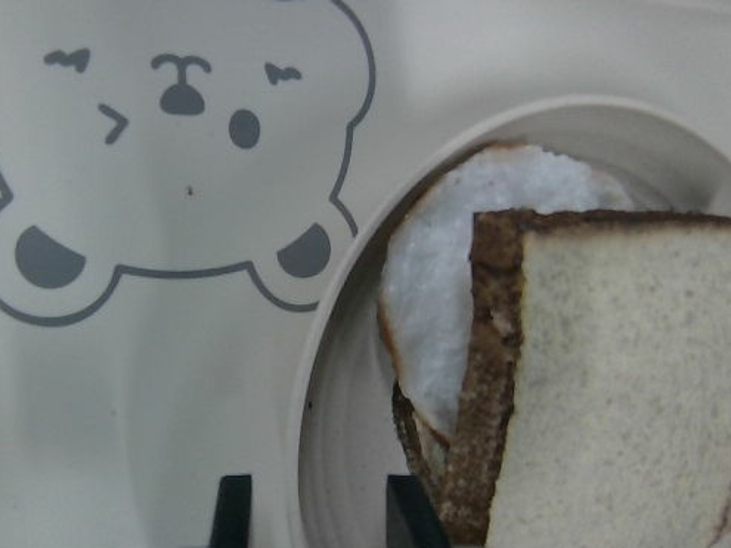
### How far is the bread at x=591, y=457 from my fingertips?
roughly 82 millimeters

